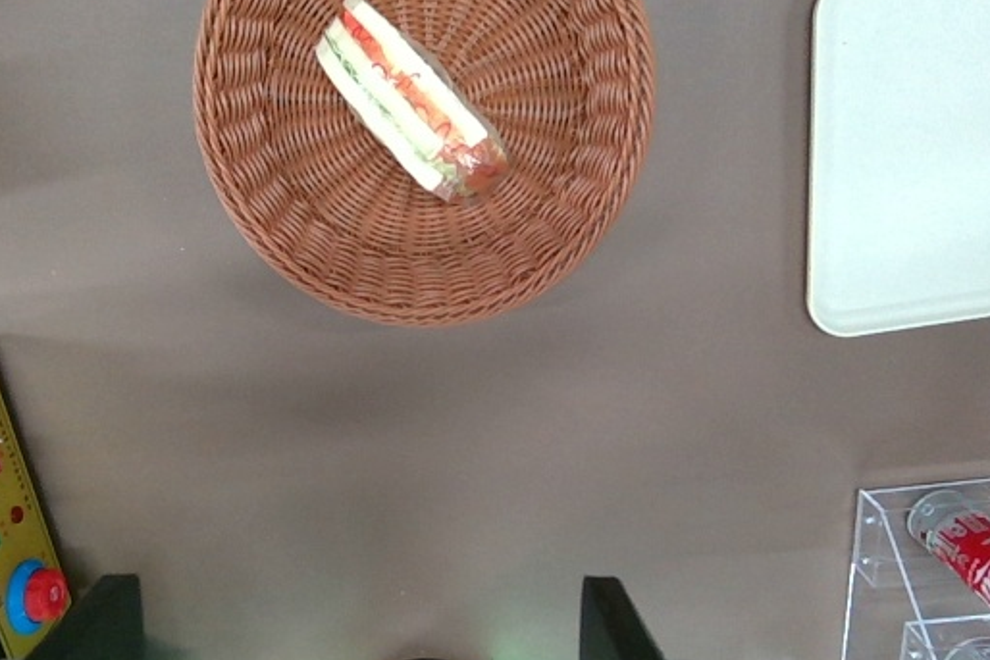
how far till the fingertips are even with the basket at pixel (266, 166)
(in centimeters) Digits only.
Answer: 38.4
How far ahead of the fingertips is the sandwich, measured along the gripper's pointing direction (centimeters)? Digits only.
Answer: 29.8
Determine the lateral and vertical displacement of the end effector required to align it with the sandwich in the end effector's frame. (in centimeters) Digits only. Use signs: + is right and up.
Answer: 0.6, 15.1
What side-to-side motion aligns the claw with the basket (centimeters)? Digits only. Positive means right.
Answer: -9.5
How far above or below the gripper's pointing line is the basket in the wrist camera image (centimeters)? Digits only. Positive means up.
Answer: 11.8
